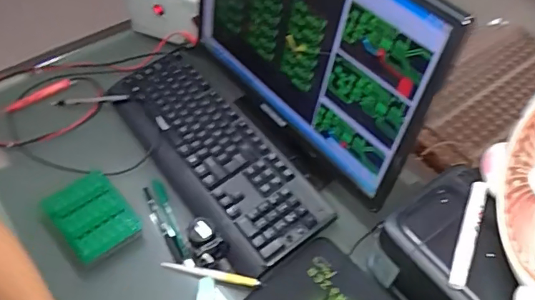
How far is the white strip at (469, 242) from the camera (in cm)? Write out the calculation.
Opposite edges: (481, 182), (455, 289)
True span ≈ 13.0 cm
Apparent span = √((481 - 455)² + (289 - 182)²) = 110 px
Focal length ≈ 480 px
Depth = focal length · true span / apparent span = 480 · 13.0 / 110 = 56.7 cm
